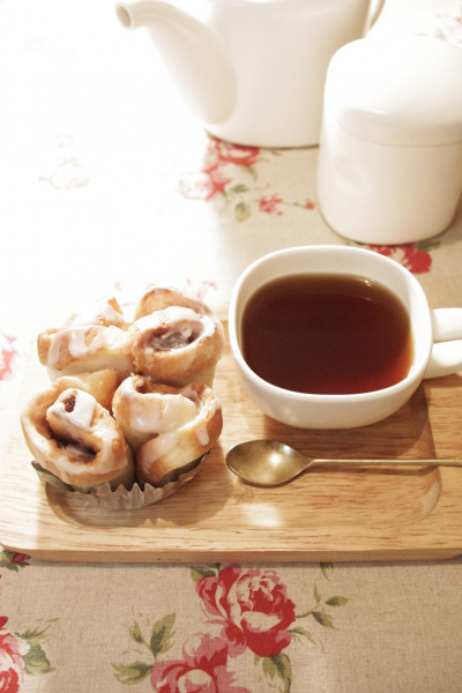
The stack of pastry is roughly 91 millimeters across.
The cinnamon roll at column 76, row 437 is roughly 50 millimeters across.
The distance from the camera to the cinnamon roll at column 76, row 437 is 382 millimeters.
